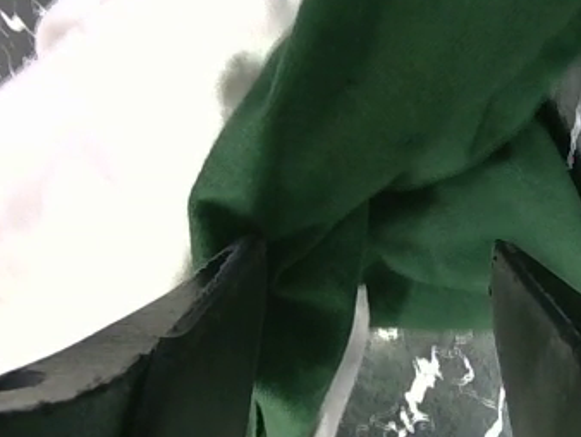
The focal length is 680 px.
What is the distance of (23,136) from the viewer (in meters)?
0.222

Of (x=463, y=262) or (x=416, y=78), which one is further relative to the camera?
(x=463, y=262)

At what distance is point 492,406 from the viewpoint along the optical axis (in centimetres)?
26.6

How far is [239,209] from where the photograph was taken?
0.468 ft

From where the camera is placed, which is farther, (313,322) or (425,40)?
(313,322)

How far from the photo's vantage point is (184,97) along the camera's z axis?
0.163m

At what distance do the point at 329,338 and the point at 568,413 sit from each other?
3.39 inches

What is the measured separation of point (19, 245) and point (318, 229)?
11.4 centimetres

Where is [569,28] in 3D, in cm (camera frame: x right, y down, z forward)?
(5.7, -3.9, 12.8)

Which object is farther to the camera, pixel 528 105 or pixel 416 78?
pixel 528 105

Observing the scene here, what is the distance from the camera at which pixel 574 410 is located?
0.270ft

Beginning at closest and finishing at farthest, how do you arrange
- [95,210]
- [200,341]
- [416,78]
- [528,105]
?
[200,341] < [416,78] < [528,105] < [95,210]

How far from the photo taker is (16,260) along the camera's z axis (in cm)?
22.2

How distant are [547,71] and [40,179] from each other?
0.496ft

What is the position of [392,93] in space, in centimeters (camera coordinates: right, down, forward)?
(2.0, -2.4, 12.7)

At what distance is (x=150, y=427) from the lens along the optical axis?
0.268 feet

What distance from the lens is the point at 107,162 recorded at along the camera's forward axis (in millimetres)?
191

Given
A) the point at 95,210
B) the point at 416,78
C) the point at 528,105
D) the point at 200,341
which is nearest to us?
the point at 200,341

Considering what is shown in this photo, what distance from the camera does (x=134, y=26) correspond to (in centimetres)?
18.3

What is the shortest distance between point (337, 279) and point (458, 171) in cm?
4.1

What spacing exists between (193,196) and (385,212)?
6.2 centimetres

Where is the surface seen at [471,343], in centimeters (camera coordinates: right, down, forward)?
(6.8, 4.7, 25.1)
